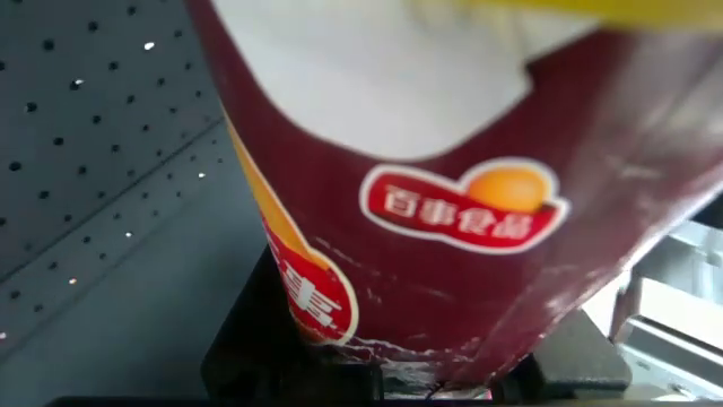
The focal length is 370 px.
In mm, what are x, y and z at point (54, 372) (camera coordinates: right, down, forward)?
(-202, 109, 247)

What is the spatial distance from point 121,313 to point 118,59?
0.18 metres

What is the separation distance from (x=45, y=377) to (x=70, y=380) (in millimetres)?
16

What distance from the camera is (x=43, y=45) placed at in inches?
7.75

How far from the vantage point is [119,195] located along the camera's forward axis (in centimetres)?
27.8

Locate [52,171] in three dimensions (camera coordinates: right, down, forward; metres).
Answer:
(-0.189, -0.022, 0.229)

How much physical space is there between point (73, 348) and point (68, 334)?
1.3 centimetres

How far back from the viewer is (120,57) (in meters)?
0.23

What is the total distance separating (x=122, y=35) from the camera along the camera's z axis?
0.742 feet

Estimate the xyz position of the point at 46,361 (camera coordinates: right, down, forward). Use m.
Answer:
(-0.210, 0.103, 0.250)

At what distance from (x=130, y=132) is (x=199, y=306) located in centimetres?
13.5

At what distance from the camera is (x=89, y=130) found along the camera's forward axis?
23.7 cm

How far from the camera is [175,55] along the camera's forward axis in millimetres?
265

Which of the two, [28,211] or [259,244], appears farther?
[259,244]

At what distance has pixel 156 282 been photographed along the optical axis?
0.950ft

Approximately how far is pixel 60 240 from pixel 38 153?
66 mm

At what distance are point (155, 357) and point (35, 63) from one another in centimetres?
19.1

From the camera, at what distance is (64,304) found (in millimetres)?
271

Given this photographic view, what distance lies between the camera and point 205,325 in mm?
274
